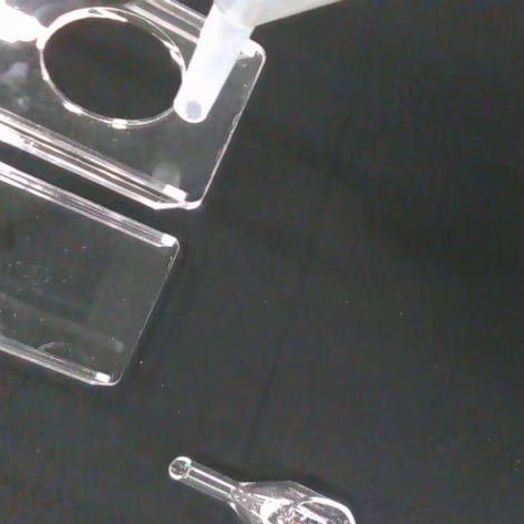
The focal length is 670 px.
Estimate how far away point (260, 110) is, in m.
0.477
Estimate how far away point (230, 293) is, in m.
0.411
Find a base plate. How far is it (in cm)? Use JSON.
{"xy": [65, 283], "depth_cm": 37.5}
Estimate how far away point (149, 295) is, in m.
0.390
